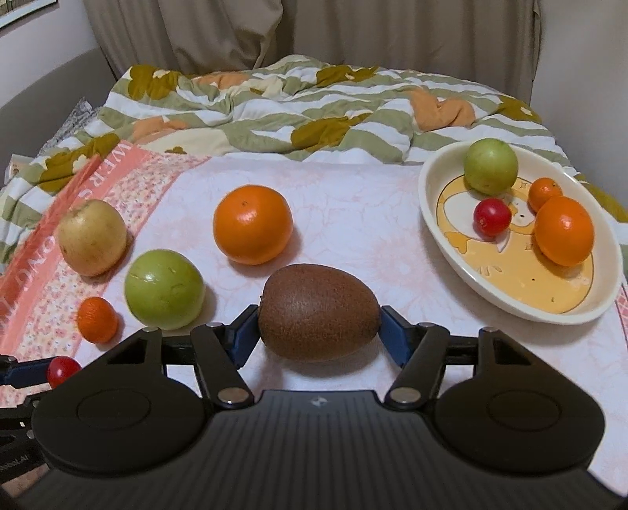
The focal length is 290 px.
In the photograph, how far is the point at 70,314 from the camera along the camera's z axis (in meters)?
0.191

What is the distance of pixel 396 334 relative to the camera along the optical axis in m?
0.109

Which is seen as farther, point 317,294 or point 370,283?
point 370,283

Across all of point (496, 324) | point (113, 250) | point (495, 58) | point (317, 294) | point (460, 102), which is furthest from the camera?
point (495, 58)

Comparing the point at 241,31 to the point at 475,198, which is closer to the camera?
the point at 475,198

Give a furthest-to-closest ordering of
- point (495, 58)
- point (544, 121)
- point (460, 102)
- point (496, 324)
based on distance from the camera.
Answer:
point (495, 58) > point (544, 121) > point (460, 102) > point (496, 324)

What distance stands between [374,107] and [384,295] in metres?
0.695

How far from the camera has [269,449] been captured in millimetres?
41

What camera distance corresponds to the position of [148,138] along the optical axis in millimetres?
722

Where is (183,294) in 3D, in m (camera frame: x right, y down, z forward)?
(-0.082, 0.032, 0.163)

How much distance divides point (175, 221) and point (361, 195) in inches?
6.90

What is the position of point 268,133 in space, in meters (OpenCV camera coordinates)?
(-0.122, -0.269, 0.688)

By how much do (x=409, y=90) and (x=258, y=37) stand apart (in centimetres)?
69.7

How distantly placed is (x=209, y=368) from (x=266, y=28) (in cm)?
126.4

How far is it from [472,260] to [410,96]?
677 mm

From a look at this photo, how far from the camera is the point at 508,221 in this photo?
193 millimetres

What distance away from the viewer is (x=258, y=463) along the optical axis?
0.125ft

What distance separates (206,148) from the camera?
66.3 centimetres

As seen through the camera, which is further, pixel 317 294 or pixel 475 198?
pixel 475 198

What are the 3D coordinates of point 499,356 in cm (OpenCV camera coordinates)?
(5.7, 3.6, 7.3)

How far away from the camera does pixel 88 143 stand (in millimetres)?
735

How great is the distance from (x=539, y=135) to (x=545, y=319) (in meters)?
0.789

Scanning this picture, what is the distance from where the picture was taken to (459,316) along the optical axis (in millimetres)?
173
